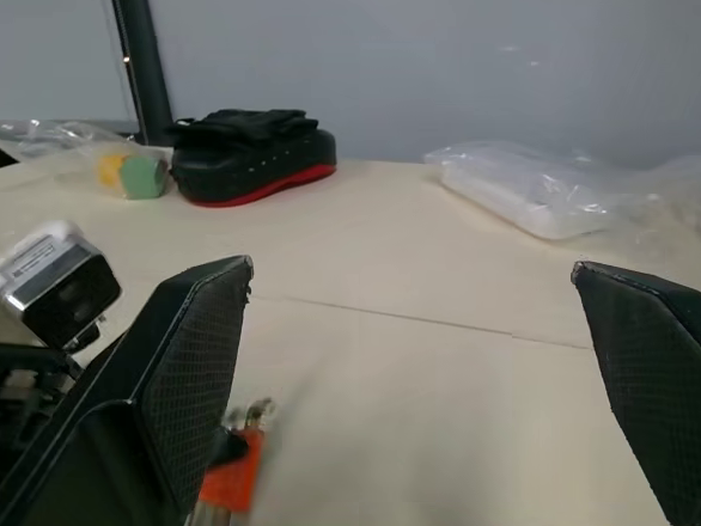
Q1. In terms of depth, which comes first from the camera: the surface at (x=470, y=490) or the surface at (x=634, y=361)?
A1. The surface at (x=634, y=361).

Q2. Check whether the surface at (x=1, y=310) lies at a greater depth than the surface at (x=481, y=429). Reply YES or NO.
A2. NO.

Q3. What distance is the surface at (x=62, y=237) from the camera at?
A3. 15.9 cm.

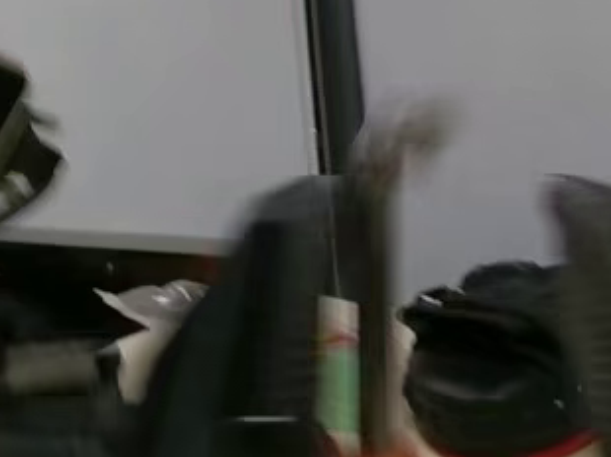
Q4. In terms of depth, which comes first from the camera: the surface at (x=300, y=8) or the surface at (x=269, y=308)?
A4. The surface at (x=269, y=308).

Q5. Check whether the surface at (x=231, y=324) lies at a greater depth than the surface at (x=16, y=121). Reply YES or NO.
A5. NO.

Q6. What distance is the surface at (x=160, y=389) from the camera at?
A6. 7.1 cm.

